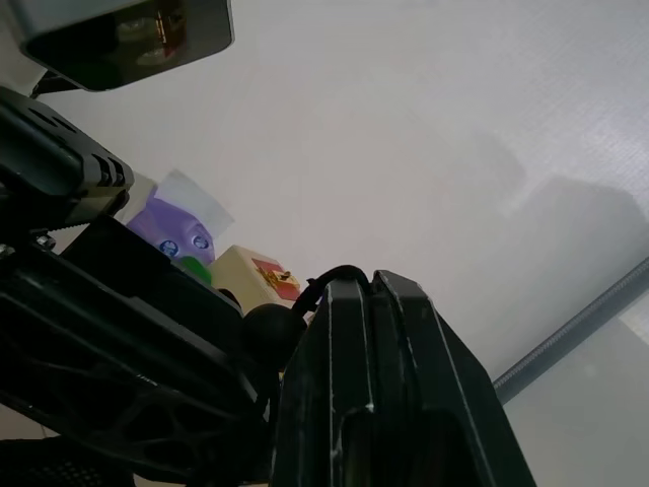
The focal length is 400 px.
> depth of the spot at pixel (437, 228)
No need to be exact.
25 in
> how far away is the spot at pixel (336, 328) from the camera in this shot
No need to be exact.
3 in
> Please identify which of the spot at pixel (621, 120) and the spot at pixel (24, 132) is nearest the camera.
the spot at pixel (24, 132)
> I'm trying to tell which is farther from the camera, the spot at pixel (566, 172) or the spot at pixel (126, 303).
the spot at pixel (566, 172)
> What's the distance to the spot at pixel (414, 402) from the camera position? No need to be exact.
2 in
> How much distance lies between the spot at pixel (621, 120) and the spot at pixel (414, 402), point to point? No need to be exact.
28 in
